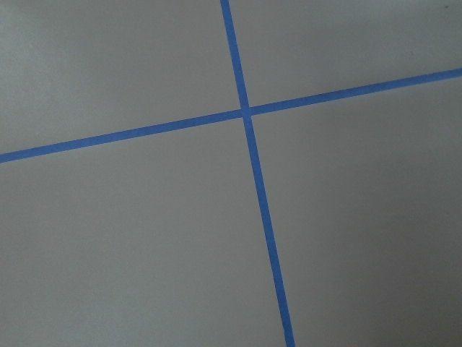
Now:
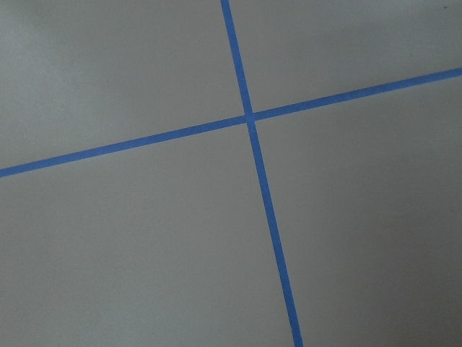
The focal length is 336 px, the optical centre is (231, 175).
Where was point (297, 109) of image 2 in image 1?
[295, 105]
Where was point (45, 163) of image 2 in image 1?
[27, 154]
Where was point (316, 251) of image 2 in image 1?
[311, 251]
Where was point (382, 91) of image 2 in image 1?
[381, 89]
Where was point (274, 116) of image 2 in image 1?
[271, 111]
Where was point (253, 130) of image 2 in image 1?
[248, 125]
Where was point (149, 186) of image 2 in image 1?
[138, 181]
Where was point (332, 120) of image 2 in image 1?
[330, 117]
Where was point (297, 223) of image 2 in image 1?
[291, 222]
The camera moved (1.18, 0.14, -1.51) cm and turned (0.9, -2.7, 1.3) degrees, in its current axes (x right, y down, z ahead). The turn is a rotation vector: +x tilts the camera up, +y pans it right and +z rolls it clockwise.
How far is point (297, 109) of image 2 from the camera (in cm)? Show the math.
Same point in image 1: (295, 105)
Lens distortion: small
With the camera's turn undone = (295, 105) rotated by (-0.9, 2.7, -1.3) degrees = (310, 108)
Disparity in x = 310 - 297 = 13 px
Pixels from centre = 310 - 231 = 79 px
Depth = (focal length · move right - pixels from centre · move ahead) / disparity = (336 · 1.18 - 79 · (-1.51)) / 13 = (396.48 - (-119.29)) / 13 = 515.77 / 13 = 39.7 cm
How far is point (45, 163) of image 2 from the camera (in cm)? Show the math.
Same point in image 1: (27, 154)
Lens distortion: small
With the camera's turn undone = (27, 154) rotated by (-0.9, 2.7, -1.3) degrees = (48, 164)
Disparity in x = 48 - 45 = 3 px, too small to triangulate
Depth by eye ≈ 41.6 cm
